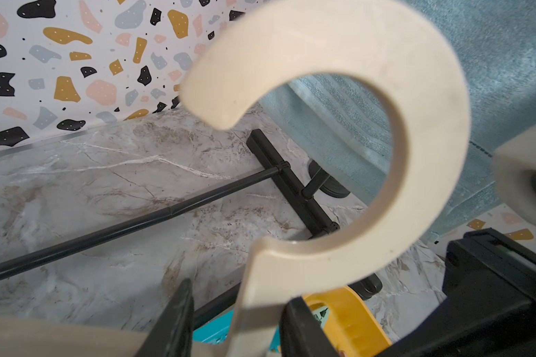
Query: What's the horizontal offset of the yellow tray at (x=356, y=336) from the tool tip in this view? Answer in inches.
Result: 7.2 right
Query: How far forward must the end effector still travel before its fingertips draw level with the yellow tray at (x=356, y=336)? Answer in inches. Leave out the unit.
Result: 5.3
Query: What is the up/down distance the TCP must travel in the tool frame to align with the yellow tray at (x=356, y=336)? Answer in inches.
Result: 11.4 down
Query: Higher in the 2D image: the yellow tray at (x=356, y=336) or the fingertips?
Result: the fingertips
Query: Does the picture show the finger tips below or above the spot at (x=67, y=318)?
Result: above
